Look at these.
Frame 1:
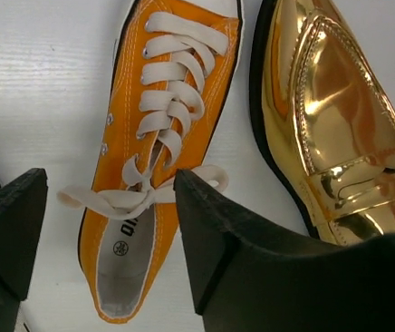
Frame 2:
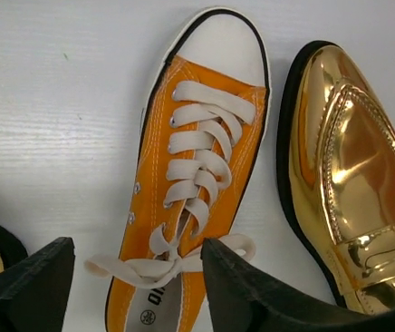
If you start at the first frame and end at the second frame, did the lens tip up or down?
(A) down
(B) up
B

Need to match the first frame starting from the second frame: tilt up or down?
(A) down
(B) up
A

